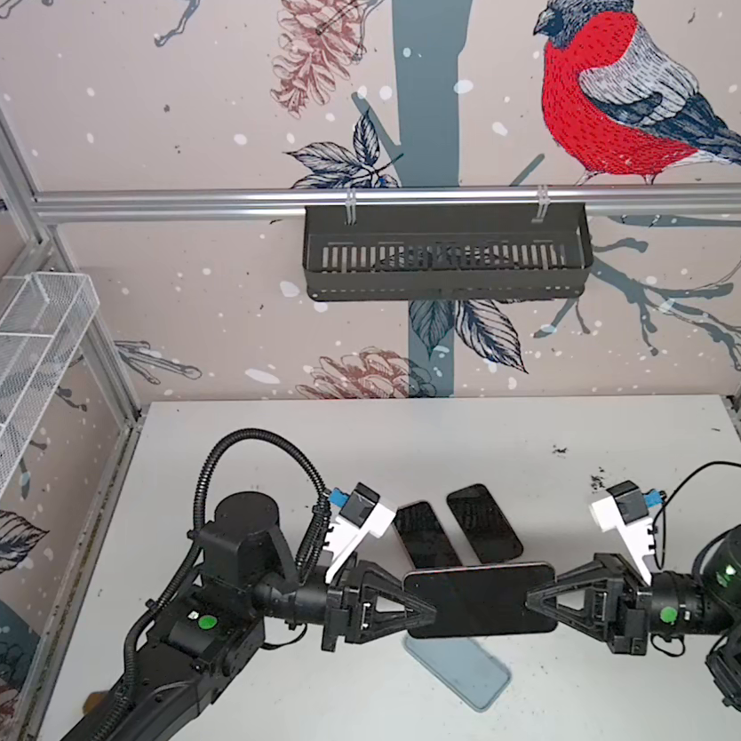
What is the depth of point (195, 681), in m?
0.52
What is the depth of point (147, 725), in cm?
49.1
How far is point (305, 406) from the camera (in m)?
1.26
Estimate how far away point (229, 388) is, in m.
1.26
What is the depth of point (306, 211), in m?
0.92
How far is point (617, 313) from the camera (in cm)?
112.9
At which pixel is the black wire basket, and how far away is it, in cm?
(456, 252), 107.9 cm
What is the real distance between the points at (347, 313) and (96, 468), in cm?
54.8
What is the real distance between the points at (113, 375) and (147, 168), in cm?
40.9
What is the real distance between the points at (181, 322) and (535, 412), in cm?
66.2
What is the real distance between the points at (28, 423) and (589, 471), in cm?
85.7
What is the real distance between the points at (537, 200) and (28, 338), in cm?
74.0
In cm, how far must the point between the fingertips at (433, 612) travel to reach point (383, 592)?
5.8
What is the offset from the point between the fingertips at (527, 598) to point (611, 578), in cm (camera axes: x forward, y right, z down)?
-2.9, 7.1, -2.4
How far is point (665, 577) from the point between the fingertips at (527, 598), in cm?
12.9
